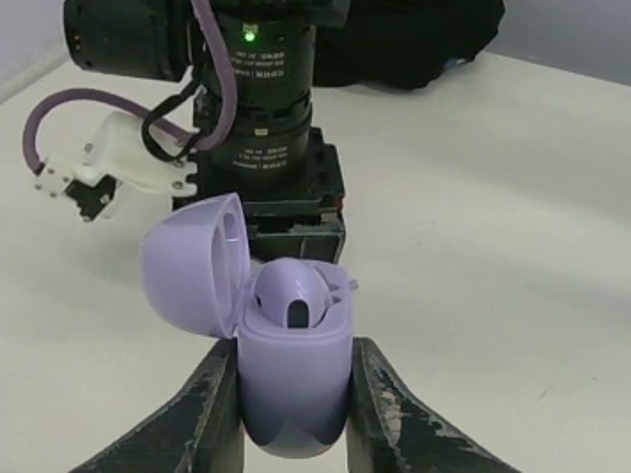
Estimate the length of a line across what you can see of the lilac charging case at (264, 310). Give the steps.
Physical size: about 4.7 cm
Endpoints: (187, 207), (344, 417)
Apparent size = sqrt((344 - 187)^2 + (417 - 207)^2) = 262 px
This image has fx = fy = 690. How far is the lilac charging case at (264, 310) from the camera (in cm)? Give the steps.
Depth = focal length * physical size / apparent size = 690 * 4.7 / 262 = 12.4 cm
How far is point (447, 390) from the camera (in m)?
0.435
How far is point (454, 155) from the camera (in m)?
0.603
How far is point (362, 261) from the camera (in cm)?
51.7
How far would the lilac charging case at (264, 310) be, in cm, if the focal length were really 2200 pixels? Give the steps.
Depth = focal length * physical size / apparent size = 2200 * 4.7 / 262 = 39.5 cm
